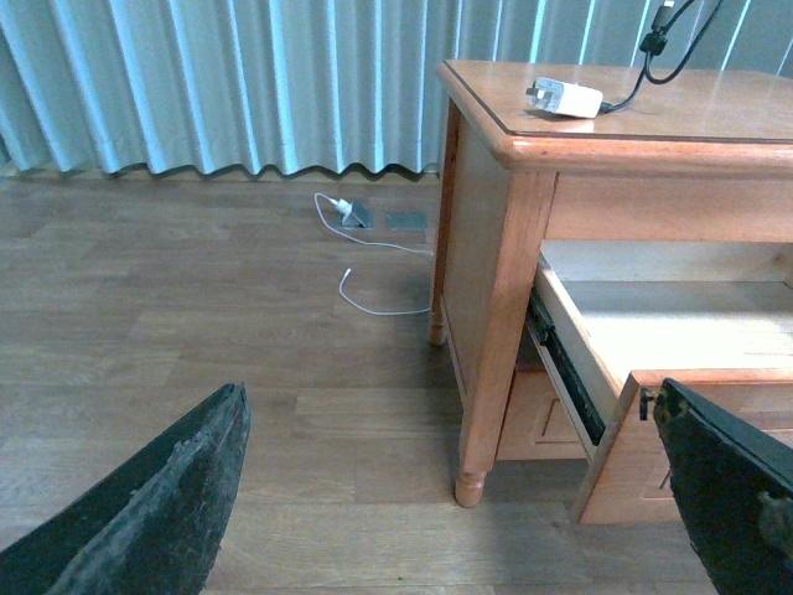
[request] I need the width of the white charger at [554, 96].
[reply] To fit around the white charger at [554, 96], the fingers should spread 0.023 m.
